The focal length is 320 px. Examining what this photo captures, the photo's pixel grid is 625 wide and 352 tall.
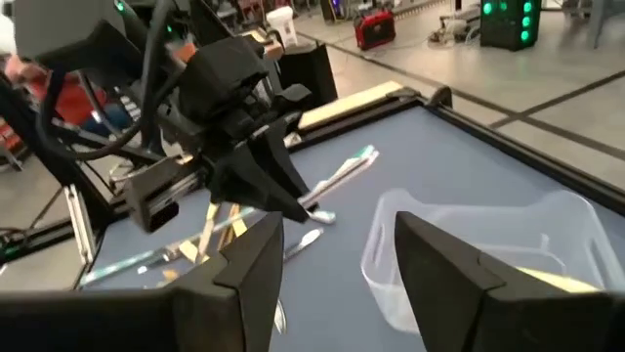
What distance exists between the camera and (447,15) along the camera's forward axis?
4.073 metres

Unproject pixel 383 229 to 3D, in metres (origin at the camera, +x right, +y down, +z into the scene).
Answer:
(0.082, 0.064, 0.365)

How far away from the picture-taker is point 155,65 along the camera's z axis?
0.725ft

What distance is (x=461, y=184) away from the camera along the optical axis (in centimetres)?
47.1

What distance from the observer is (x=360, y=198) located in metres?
0.506

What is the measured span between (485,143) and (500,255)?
9.62 inches

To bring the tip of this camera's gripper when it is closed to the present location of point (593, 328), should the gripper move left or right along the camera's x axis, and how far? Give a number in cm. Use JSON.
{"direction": "right", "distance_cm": 2.4}

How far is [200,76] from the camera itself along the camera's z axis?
0.202 metres

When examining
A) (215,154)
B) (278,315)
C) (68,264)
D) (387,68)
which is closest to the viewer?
(215,154)

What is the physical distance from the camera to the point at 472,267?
6.5 cm

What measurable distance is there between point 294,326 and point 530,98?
2.519 meters

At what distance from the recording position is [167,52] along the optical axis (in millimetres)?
228

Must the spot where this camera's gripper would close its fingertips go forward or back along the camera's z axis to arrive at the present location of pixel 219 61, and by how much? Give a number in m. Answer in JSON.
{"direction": "forward", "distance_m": 0.092}

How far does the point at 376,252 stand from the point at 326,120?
0.451 m

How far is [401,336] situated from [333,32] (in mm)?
5445

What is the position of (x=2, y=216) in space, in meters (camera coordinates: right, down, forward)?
(-2.808, 0.387, 2.832)

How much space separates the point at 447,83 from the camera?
108.84 inches

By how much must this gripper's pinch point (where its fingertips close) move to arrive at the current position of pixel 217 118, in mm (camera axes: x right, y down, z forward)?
(-82, -60, 126)

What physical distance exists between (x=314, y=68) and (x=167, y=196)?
2.623 meters

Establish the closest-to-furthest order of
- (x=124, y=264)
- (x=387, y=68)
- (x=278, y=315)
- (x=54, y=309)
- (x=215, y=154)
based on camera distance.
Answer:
(x=54, y=309) → (x=215, y=154) → (x=278, y=315) → (x=124, y=264) → (x=387, y=68)

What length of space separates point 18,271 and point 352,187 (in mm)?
661

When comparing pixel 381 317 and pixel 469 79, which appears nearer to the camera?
pixel 381 317

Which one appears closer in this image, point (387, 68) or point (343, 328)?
point (343, 328)

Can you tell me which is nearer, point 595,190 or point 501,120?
point 595,190

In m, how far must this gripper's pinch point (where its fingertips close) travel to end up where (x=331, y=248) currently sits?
0.339

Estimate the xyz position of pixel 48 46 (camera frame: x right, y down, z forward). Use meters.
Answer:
(-0.151, -0.072, 0.178)

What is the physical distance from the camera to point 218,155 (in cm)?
23.0
